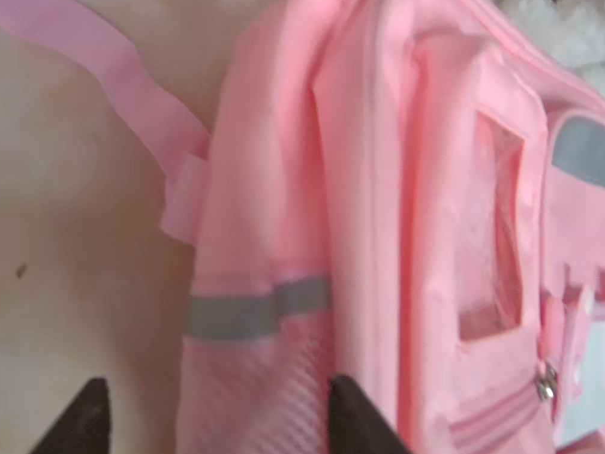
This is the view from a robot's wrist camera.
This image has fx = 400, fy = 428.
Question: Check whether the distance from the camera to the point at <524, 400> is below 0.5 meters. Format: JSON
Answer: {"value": true}

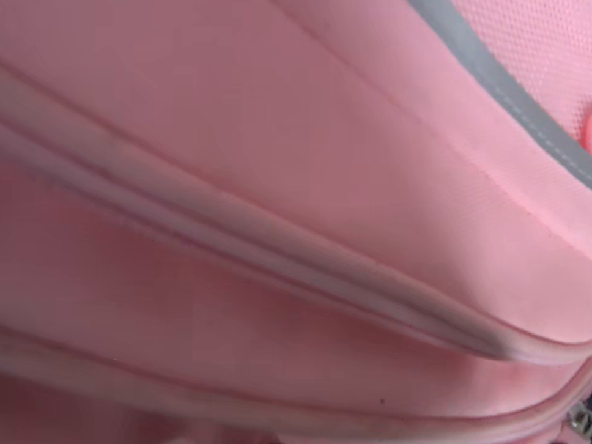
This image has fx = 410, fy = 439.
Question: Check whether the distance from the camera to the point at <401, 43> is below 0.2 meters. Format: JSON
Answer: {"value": true}

